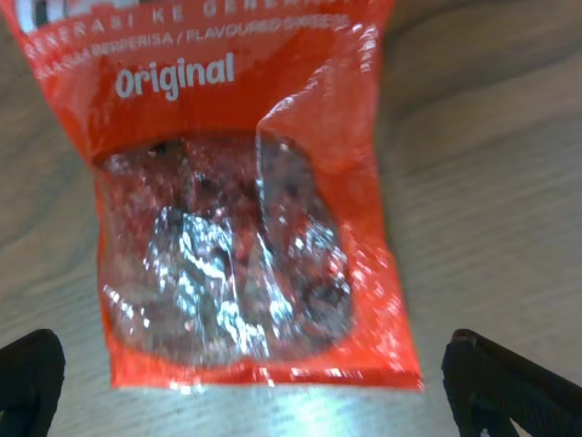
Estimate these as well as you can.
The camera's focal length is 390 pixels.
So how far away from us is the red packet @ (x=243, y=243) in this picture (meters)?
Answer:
0.109
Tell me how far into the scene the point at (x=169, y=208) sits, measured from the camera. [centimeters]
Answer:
10.6
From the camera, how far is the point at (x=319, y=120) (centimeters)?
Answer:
10.4
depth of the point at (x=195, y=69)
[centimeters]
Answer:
9.3
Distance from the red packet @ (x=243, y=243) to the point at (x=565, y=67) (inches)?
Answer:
4.4
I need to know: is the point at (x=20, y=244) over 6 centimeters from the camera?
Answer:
Yep
